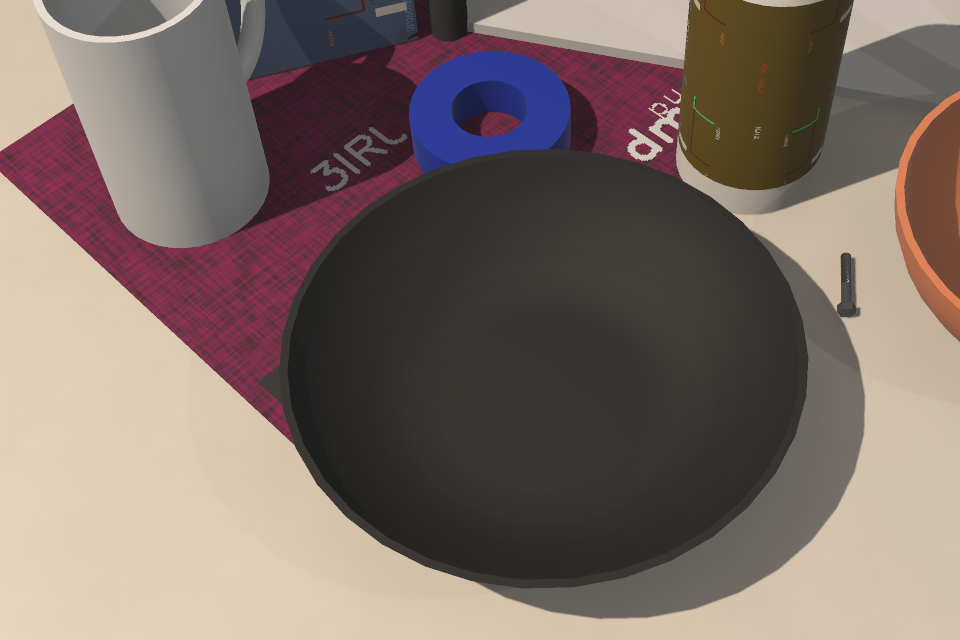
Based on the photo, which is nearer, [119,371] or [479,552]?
[479,552]

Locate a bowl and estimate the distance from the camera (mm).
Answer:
(543, 368), 544 mm

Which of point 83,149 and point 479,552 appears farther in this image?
point 83,149

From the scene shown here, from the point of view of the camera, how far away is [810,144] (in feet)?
1.848

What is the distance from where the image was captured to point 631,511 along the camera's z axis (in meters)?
0.503

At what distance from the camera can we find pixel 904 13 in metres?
0.641

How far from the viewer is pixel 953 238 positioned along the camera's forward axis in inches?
22.18

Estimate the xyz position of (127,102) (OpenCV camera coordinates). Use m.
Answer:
(-0.127, -0.079, 0.523)

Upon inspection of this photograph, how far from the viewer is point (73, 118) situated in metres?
0.638

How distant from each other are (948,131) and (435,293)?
20.6cm

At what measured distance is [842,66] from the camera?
0.624m

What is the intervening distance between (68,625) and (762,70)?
0.313 m

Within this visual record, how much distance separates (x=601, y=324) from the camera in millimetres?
554

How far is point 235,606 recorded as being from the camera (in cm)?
50.0

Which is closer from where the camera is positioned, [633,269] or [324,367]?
[324,367]

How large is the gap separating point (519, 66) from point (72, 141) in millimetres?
197

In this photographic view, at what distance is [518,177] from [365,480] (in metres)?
0.138

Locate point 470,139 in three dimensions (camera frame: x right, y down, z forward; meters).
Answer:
(-0.004, -0.074, 0.593)
